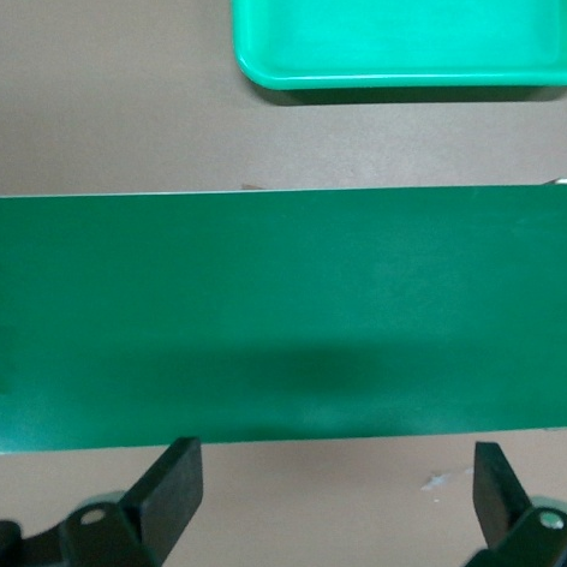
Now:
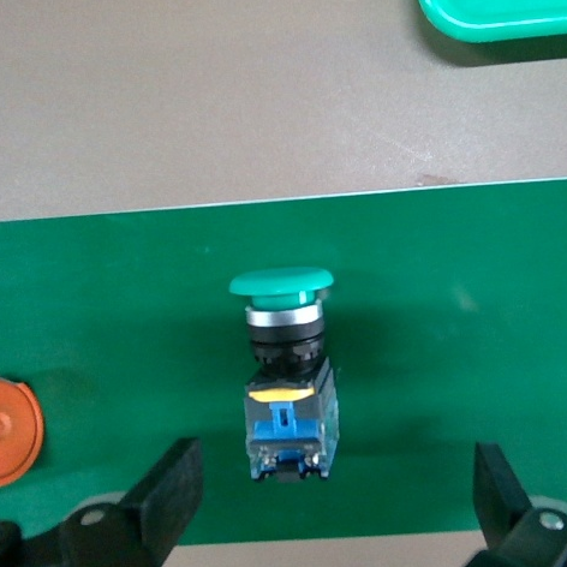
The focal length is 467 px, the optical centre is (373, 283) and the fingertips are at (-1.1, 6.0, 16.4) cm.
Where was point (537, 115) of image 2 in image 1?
[334, 145]
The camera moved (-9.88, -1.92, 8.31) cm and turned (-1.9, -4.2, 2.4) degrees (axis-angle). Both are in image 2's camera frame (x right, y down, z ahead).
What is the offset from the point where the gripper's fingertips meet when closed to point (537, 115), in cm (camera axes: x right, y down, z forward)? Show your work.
In image 1: (334, 145)
Lens distortion: small
With the camera's turn undone = (334, 145) rotated by (1.9, 4.2, -2.4) degrees = (362, 130)
Parallax in x = 362 − 537 = -175 px
Pixels from centre = 362 − 373 = -11 px
Depth = (focal length × move right − pixels from centre × move ahead) ÷ parallax = (467 × (-9.88) − (-11) × 8.31) ÷ (-175) = (-4613.96 − (-91.41)) ÷ (-175) = -4522.55 ÷ (-175) = 25.8 cm
Right of the camera = (x − centre x) × depth ÷ focal length = (537 − 373) × 25.8 ÷ 467 = 9.1 cm
Down from the camera = (y − centre y) × depth ÷ focal length = (115 − 283) × 25.8 ÷ 467 = -9.3 cm
Offset = (right, down, depth) − fingertips = (9.1, -9.3, 25.8) − (-1.1, 6.0, 16.4) = (10.2, -15.3, 9.4) cm
Between the fingers? no
